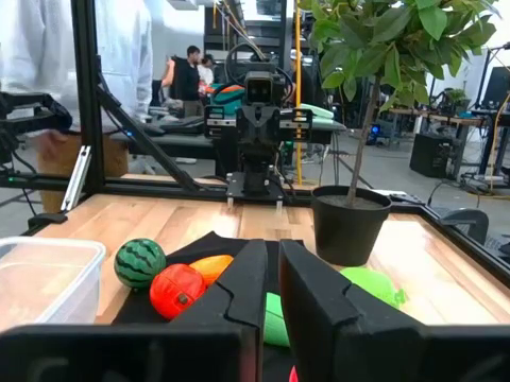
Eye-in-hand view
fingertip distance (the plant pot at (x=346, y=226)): 40.2 centimeters
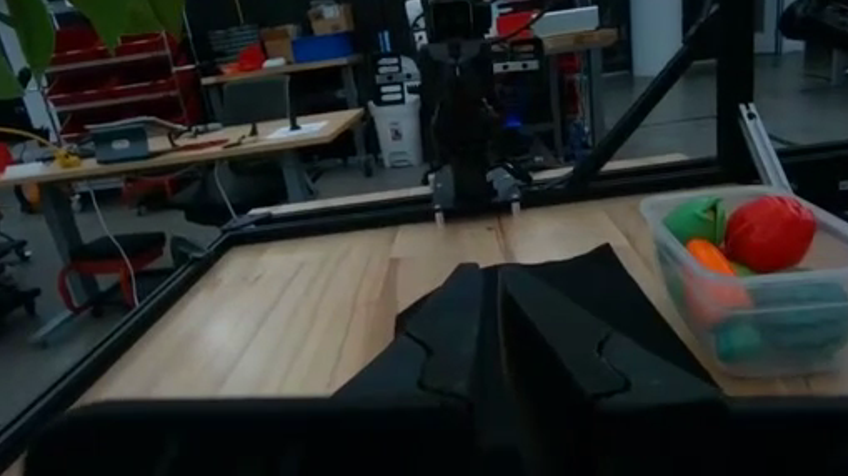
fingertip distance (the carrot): 30.2 centimeters
